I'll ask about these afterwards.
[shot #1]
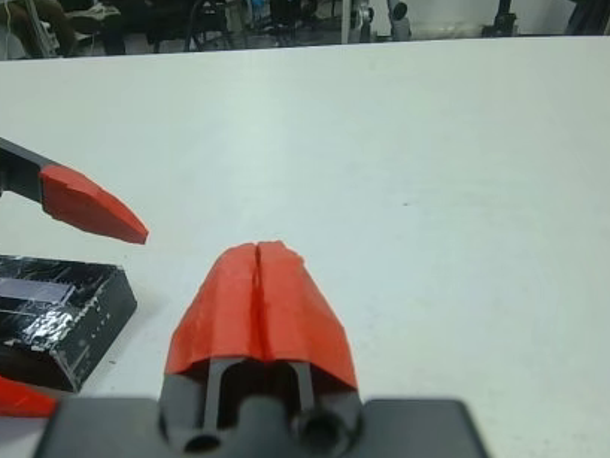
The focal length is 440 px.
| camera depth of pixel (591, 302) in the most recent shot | 18.7cm |
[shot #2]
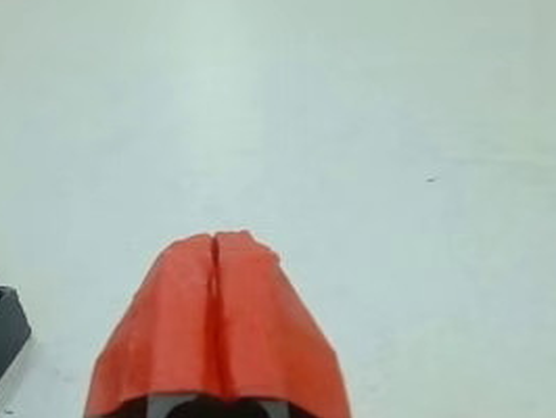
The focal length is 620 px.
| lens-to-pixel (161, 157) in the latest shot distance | 30.9cm |
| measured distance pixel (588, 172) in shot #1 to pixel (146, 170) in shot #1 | 27.8cm |
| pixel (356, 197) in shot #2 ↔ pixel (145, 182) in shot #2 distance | 9.6cm |
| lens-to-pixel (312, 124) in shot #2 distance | 33.0cm |
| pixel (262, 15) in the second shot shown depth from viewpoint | 50.4cm |
